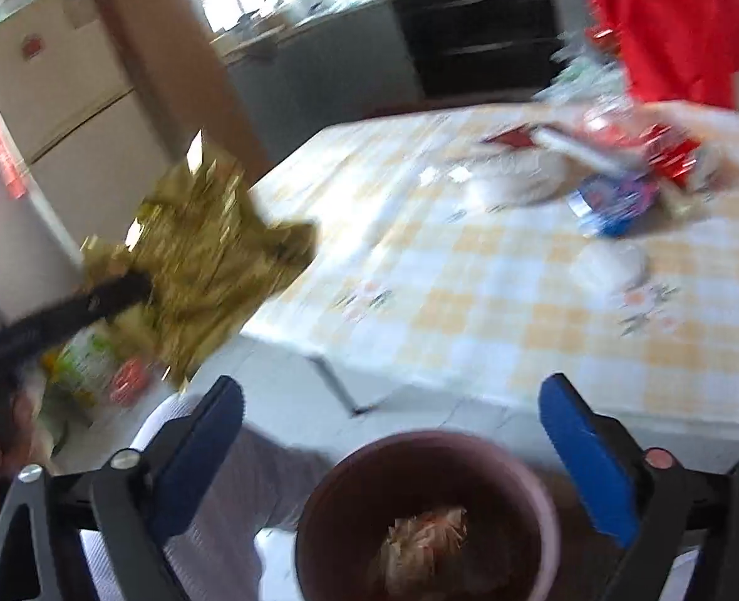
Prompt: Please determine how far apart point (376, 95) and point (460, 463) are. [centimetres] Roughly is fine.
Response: 236

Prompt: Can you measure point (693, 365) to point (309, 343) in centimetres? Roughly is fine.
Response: 36

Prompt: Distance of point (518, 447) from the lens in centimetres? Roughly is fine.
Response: 70

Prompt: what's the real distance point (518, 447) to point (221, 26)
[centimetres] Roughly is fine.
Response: 270

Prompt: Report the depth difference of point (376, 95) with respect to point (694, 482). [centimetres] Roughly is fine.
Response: 218

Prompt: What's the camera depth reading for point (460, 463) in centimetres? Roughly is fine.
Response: 40

